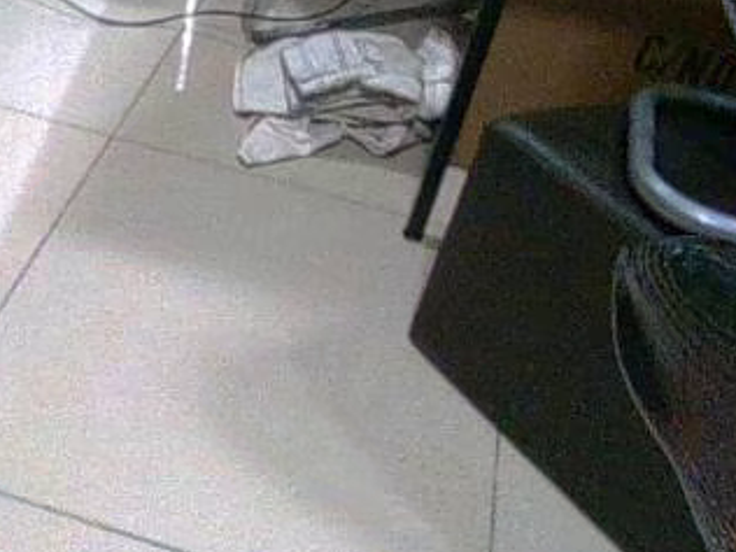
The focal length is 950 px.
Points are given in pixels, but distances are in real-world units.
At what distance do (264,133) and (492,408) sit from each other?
0.49 metres

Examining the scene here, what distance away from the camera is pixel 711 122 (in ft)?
2.96

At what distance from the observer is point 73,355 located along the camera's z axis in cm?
95.6

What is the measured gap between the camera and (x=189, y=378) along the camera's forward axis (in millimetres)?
969

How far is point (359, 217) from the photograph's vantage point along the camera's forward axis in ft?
3.92

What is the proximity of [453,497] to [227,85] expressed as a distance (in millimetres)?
688

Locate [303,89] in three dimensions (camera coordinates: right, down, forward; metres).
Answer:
(-0.084, -0.241, 1.217)

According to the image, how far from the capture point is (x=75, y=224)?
42.79 inches

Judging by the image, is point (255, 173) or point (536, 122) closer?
point (536, 122)

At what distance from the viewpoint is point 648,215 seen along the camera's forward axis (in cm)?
79.9

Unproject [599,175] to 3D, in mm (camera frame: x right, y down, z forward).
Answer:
(192, -85, 825)

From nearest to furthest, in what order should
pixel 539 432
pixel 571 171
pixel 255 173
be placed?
pixel 571 171 < pixel 539 432 < pixel 255 173

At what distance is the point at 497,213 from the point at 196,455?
0.37 meters

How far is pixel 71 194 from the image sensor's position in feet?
3.67

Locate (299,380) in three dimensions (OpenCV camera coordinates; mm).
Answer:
(-74, 109, 997)

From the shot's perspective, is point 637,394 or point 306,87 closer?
point 637,394

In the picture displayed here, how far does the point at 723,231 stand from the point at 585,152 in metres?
0.14

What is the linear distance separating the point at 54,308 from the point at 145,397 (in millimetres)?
152

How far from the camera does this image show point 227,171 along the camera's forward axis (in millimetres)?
1207

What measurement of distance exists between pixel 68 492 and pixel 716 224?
0.59 m

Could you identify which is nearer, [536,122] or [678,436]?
[678,436]

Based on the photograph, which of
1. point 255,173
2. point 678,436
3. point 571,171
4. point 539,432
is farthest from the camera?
point 255,173

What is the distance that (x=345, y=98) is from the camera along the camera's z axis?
1.25m
